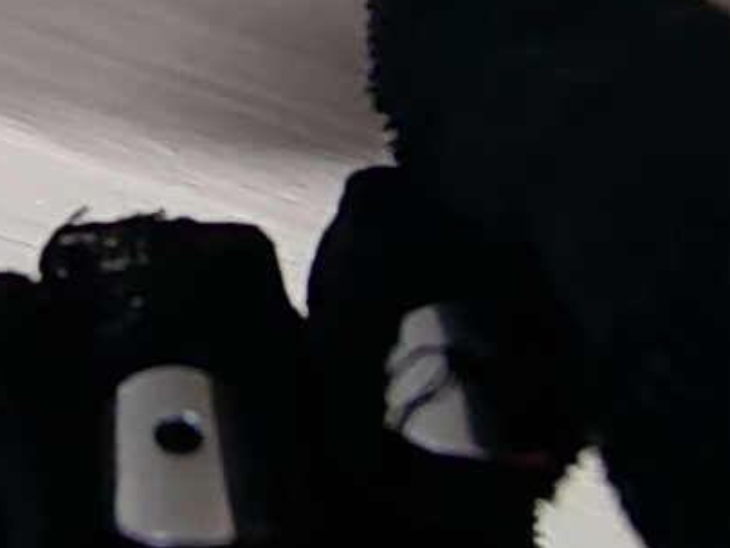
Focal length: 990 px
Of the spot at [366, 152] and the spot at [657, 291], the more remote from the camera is the spot at [366, 152].
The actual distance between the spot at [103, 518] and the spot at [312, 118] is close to 6.2cm.
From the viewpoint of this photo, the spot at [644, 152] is 6.9cm away.
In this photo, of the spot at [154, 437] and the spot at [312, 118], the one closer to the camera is the spot at [154, 437].
